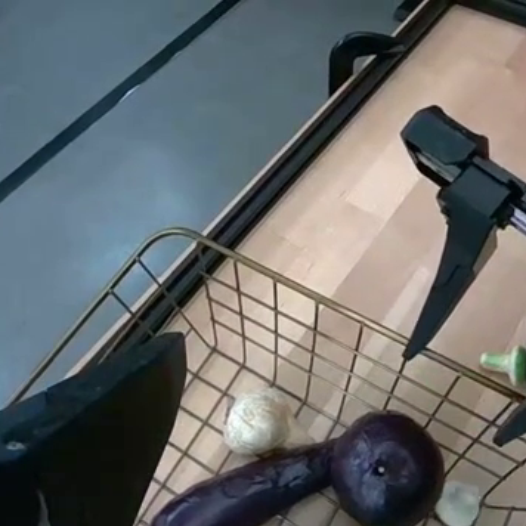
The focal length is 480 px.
In pixel coordinates with the origin at the top-left and y increasing downward, which has the smaller y value: the white garlic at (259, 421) or the eggplant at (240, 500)?
the white garlic
With scissors working down from the picture's top, which of the white garlic or the eggplant do they reach first?
the white garlic
